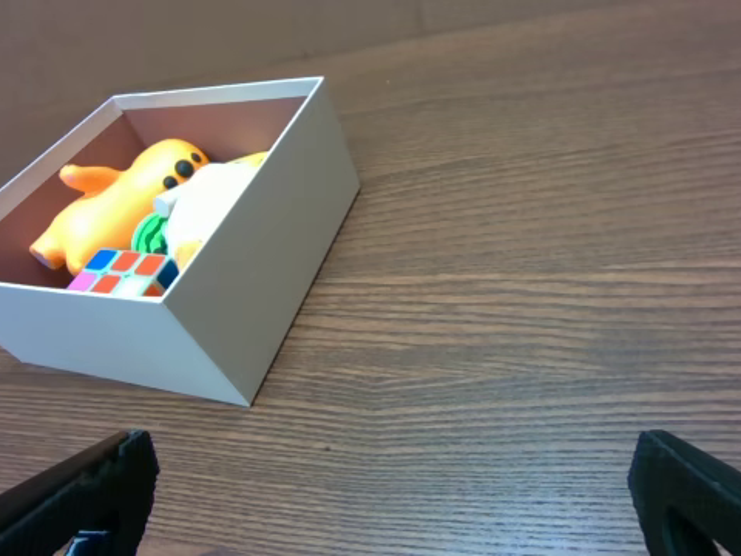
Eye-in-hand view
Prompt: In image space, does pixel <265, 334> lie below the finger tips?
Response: No

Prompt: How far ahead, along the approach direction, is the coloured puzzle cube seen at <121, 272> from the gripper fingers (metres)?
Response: 0.189 metres

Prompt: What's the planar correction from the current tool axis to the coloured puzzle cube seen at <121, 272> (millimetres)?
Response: Left 154 millimetres / down 46 millimetres

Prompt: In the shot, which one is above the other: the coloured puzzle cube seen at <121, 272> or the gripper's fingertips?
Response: The coloured puzzle cube seen at <121, 272>

